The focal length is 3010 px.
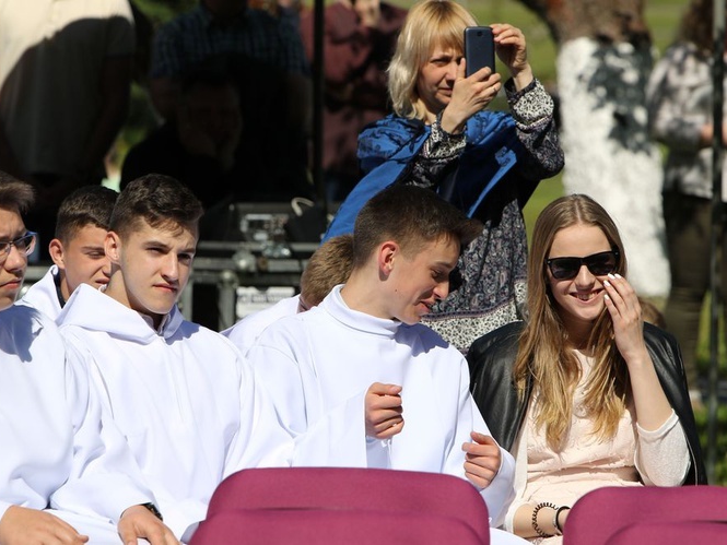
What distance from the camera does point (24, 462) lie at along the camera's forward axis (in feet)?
26.3

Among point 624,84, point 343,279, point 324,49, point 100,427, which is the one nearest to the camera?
point 100,427

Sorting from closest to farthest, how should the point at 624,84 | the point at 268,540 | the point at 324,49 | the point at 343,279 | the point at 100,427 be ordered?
1. the point at 268,540
2. the point at 100,427
3. the point at 343,279
4. the point at 324,49
5. the point at 624,84

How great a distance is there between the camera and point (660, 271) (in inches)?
951

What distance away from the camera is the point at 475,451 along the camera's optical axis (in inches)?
333

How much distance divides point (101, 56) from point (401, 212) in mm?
7600

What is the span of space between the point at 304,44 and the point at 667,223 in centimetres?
300

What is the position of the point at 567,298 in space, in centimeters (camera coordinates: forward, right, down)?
(920, 62, 8)

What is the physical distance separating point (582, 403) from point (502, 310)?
1277mm

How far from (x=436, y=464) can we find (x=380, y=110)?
1154 cm

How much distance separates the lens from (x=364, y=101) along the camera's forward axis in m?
20.5

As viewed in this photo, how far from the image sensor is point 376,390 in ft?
27.3

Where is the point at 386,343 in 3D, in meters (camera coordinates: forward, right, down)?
(9.04, 0.07, 0.21)

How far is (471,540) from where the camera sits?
6801 millimetres

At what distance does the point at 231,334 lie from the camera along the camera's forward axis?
10859 millimetres

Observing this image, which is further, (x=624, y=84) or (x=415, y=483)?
(x=624, y=84)

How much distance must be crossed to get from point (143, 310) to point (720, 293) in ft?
30.7

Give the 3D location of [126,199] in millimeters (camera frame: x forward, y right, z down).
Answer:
(8733, -688, -212)

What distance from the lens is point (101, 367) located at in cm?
866

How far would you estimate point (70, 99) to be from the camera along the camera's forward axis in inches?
634

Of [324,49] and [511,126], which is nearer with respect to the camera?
[511,126]

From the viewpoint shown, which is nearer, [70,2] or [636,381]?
[636,381]

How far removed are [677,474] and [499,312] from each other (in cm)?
161
